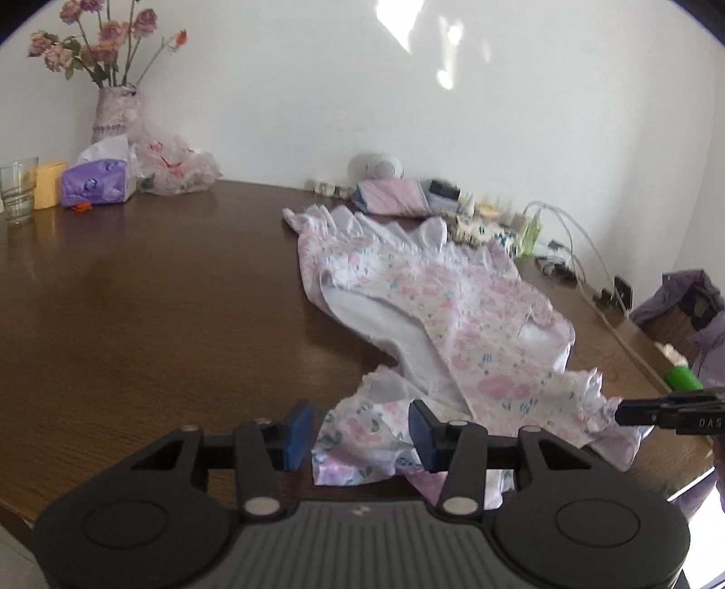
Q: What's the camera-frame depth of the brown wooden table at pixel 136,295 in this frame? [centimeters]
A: 26.0 centimeters
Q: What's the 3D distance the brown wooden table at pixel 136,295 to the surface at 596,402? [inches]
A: 17.7 inches
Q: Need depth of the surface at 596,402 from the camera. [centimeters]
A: 26.4 centimeters
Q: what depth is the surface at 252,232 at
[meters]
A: 0.447 meters
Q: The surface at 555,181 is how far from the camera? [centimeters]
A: 80.0 centimeters
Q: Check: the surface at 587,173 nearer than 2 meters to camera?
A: Yes
